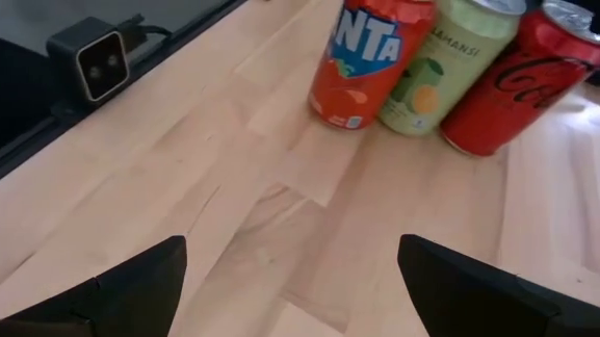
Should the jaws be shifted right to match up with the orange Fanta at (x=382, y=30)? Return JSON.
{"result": true}

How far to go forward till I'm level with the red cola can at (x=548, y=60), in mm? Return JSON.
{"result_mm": 163}

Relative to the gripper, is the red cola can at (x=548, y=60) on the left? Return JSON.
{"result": false}

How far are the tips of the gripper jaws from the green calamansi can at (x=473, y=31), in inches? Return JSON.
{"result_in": 8.9}

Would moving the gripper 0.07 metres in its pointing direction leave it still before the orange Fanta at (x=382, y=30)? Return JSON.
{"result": true}

